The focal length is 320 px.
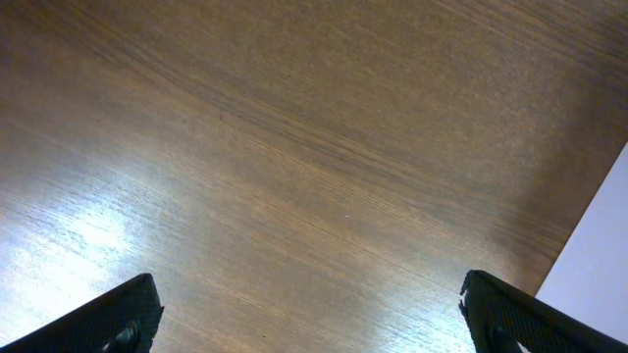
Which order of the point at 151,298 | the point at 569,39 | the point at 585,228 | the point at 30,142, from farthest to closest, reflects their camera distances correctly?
the point at 30,142, the point at 585,228, the point at 569,39, the point at 151,298

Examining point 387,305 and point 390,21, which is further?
point 387,305

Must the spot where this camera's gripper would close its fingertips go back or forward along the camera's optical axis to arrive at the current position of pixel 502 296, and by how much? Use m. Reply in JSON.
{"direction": "back", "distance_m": 0.019}

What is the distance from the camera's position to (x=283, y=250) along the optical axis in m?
0.329

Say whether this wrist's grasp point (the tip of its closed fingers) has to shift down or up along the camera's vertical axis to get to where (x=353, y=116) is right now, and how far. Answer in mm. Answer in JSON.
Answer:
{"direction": "up", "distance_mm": 91}

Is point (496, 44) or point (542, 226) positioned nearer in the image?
point (496, 44)

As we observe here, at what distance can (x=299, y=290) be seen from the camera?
13.17 inches

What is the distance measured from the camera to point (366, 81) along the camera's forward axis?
293mm

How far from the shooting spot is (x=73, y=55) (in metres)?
0.315

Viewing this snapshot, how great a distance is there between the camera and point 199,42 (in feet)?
0.989

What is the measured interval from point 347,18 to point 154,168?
0.240 m

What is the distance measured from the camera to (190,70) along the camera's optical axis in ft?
1.005

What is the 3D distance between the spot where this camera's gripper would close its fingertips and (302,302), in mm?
261

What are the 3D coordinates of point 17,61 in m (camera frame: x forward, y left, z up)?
(0.322, 0.302, 0.118)

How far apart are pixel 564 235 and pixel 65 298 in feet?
1.759

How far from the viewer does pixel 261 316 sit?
34.4 cm

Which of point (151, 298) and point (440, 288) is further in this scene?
point (440, 288)

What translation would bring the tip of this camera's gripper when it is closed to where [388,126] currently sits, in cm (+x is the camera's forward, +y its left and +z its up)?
(20.3, -7.0, 8.0)

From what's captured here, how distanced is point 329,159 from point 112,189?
0.762ft

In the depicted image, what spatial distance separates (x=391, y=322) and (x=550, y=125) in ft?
0.798

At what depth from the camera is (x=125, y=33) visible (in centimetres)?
30.7

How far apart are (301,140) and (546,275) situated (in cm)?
27.1

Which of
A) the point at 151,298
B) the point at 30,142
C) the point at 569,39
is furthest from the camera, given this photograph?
the point at 30,142

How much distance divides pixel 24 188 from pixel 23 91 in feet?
0.342

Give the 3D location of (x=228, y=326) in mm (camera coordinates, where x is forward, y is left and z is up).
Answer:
(350, 95, -165)

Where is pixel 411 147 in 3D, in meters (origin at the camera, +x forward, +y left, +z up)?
(0.299, -0.091, 0.028)

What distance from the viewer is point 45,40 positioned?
315 mm
